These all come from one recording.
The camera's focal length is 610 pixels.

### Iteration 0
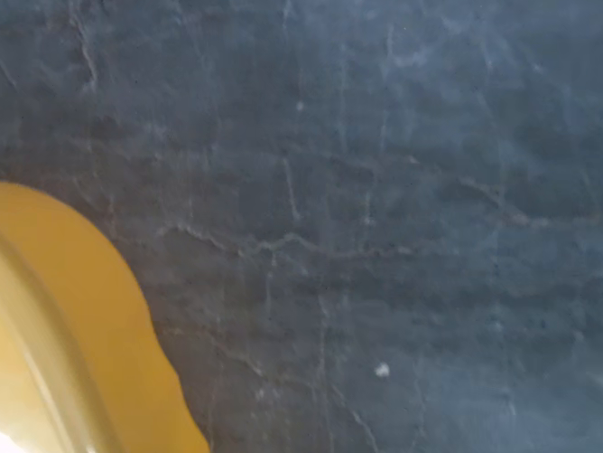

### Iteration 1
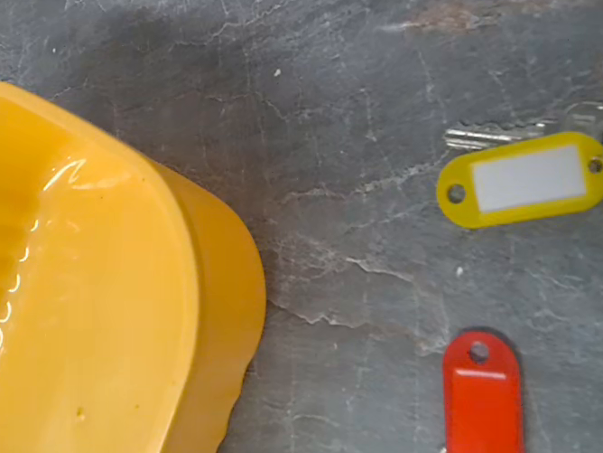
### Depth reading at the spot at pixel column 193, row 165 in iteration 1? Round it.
25cm

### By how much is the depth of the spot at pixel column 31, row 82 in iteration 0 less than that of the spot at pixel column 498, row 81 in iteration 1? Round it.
6cm

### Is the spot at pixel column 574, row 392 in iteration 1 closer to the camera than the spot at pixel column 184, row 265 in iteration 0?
No

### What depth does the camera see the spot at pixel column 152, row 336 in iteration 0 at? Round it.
14cm

